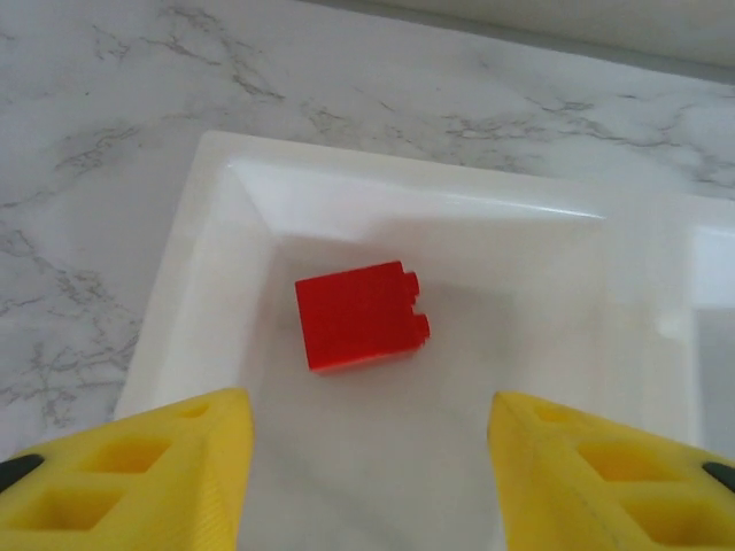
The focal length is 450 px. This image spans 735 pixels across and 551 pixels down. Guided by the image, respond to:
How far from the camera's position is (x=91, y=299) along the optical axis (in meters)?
0.19

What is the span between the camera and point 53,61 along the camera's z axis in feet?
0.76

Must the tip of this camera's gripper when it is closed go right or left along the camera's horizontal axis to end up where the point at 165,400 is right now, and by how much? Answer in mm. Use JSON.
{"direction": "left", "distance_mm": 49}

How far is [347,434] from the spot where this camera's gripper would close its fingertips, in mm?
86

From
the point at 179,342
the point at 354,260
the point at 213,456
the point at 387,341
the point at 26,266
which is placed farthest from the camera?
the point at 26,266

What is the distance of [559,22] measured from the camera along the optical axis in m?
0.23

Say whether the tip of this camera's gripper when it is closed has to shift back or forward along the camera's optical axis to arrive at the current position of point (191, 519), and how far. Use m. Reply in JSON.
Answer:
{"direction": "back", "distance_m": 0.029}

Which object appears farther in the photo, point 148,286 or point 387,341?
point 148,286

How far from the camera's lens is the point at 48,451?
0.07m

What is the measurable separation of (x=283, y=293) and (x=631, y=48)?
8.70 inches

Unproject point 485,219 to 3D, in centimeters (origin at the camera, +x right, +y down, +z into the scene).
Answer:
(3.3, -1.5, 12.6)

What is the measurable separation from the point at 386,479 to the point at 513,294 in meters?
0.09

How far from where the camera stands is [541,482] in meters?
0.07

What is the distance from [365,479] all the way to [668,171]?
0.620 feet

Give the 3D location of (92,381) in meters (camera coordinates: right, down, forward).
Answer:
(-0.113, 0.045, 0.184)

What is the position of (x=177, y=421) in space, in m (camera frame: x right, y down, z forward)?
(-0.032, 0.025, 0.076)

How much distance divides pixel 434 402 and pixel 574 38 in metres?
0.20

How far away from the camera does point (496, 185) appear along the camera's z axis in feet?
0.39

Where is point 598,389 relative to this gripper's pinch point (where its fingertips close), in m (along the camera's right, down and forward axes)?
(0.055, -0.002, 0.012)

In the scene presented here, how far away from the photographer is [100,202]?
8.14 inches

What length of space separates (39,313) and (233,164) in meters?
0.14

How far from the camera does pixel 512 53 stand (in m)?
0.22

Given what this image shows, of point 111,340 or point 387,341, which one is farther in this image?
point 111,340

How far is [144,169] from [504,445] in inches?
7.84

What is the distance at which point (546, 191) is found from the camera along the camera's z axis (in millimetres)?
117

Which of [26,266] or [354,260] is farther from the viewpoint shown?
[26,266]

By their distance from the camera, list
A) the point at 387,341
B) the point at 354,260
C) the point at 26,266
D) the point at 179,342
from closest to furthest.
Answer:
the point at 179,342, the point at 387,341, the point at 354,260, the point at 26,266
